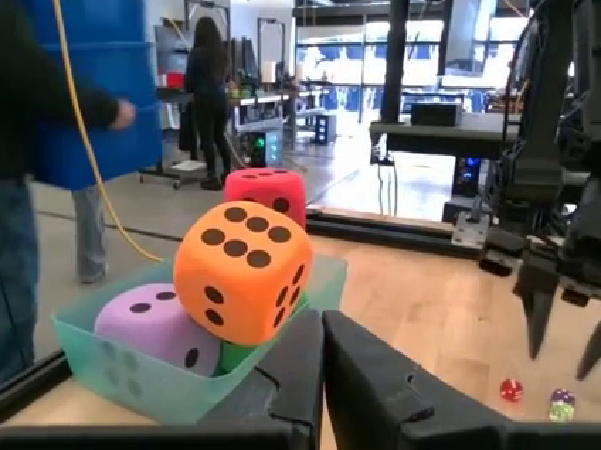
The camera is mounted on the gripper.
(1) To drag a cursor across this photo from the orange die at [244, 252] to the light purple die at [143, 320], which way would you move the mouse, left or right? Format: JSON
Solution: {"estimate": "left"}
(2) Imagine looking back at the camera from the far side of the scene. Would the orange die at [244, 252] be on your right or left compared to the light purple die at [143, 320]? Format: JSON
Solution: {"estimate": "left"}
